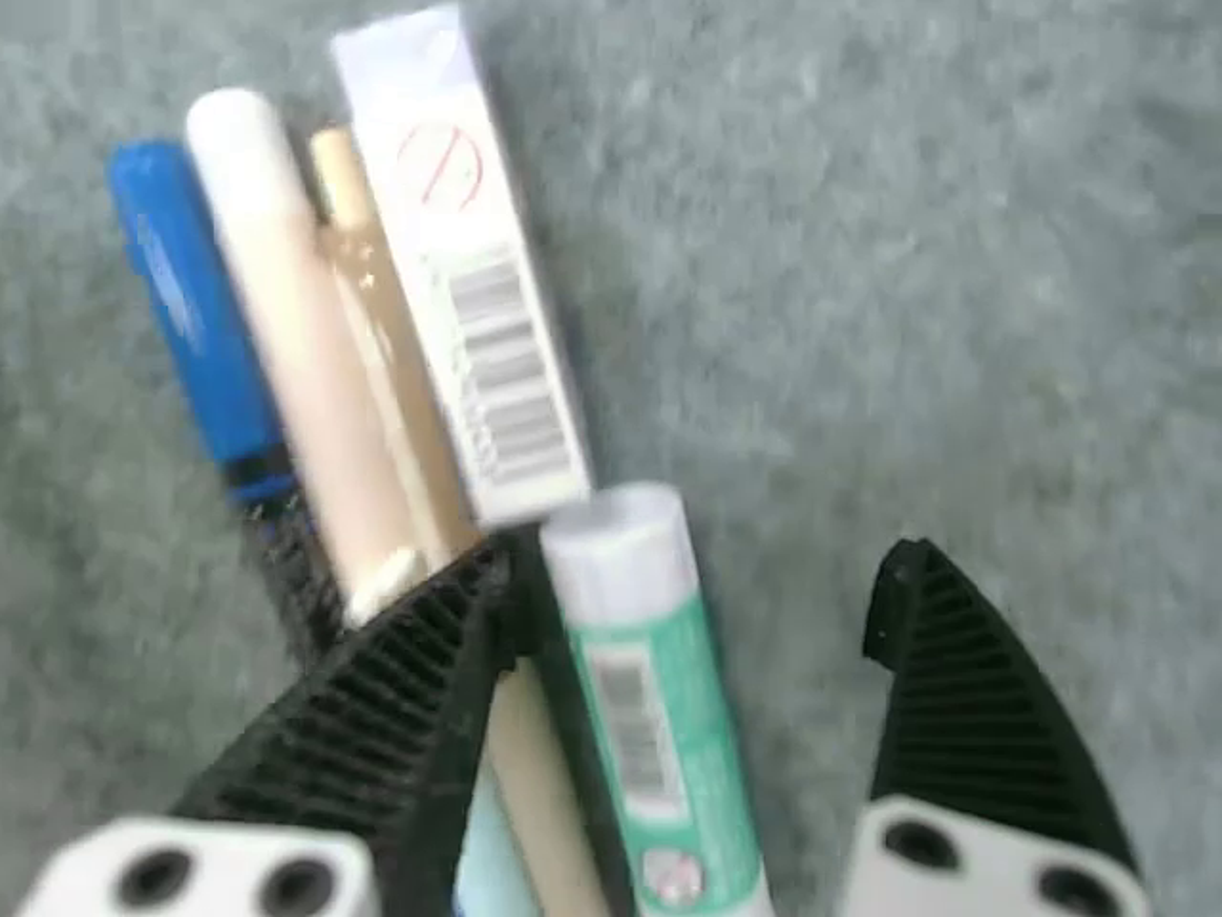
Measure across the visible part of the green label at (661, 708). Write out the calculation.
Physical span ~ 1.9 cm
Edge pixels: (589, 725), (725, 694)
Apparent span = sqrt((725 - 589)**2 + (725 - 694)**2) = 139 px
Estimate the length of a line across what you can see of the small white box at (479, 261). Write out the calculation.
Physical span ~ 1.5 cm
Edge pixels: (402, 285), (528, 246)
Apparent span = sqrt((528 - 402)**2 + (285 - 246)**2) = 132 px
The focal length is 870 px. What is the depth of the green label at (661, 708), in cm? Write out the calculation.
Distance from the camera = focal length * physical span / apparent span = 870 * 1.9 / 139 = 11.9 cm
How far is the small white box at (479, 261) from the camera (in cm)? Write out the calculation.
Distance from the camera = focal length * physical span / apparent span = 870 * 1.5 / 132 = 9.9 cm
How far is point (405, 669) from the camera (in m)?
0.101
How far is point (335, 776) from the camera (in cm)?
8.6
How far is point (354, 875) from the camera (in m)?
0.071
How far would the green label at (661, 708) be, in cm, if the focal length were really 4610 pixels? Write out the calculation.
Distance from the camera = focal length * physical span / apparent span = 4610 * 1.9 / 139 = 63.0 cm
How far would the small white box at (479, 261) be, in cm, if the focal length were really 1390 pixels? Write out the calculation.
Distance from the camera = focal length * physical span / apparent span = 1390 * 1.5 / 132 = 15.8 cm
